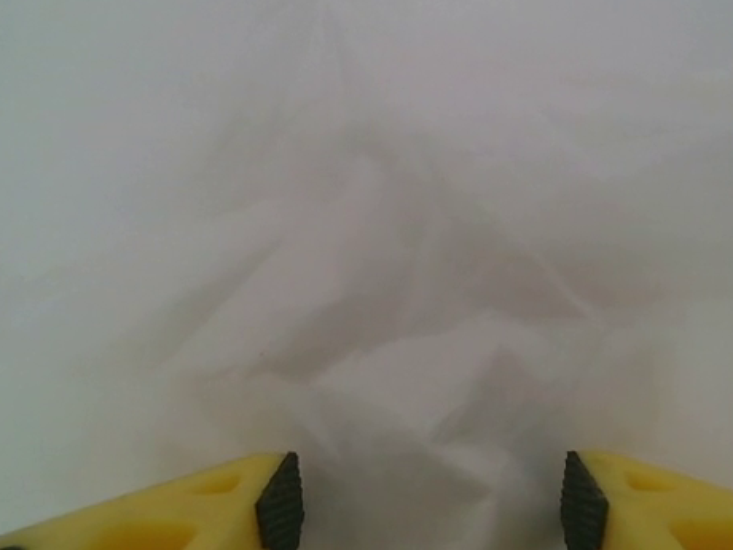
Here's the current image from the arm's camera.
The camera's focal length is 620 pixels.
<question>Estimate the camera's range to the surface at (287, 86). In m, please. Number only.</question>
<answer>0.117</answer>
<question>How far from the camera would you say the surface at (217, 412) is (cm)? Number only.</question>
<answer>10.7</answer>
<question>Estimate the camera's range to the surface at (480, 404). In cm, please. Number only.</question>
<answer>9.8</answer>
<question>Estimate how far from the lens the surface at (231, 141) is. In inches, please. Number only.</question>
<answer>4.6</answer>
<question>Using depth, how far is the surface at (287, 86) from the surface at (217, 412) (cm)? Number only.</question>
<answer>5.9</answer>
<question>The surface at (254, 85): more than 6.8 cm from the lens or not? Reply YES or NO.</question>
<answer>YES.</answer>
